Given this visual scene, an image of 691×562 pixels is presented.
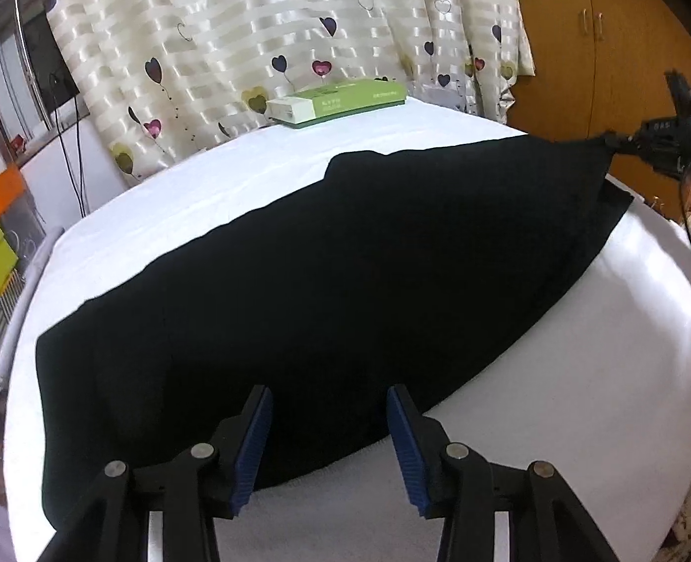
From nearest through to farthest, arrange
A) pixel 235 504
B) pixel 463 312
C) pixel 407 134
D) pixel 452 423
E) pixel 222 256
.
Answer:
pixel 235 504 → pixel 452 423 → pixel 463 312 → pixel 222 256 → pixel 407 134

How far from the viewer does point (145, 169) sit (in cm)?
46.6

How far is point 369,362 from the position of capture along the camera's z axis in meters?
0.126

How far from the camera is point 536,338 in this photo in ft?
0.471

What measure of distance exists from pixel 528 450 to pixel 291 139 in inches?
17.82

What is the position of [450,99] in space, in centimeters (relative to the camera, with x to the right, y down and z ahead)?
(29.7, -50.9, 70.7)

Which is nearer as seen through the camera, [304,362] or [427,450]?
[427,450]

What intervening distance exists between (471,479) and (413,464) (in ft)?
0.066

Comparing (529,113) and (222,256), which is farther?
(529,113)

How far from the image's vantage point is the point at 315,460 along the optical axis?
0.353 ft

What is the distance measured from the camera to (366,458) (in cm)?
11.4

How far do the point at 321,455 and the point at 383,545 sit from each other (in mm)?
47

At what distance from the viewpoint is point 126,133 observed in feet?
1.308

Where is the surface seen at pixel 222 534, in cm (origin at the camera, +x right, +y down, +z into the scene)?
(-5.1, 10.7, 8.9)

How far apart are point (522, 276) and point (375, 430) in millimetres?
118

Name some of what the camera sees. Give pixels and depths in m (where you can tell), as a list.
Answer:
- white table cover [580, 369]: 0.125 m
- heart-print curtain [283, 36]
- black pants [332, 280]

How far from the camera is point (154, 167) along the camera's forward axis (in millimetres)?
474

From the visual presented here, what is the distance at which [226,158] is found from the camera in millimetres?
409
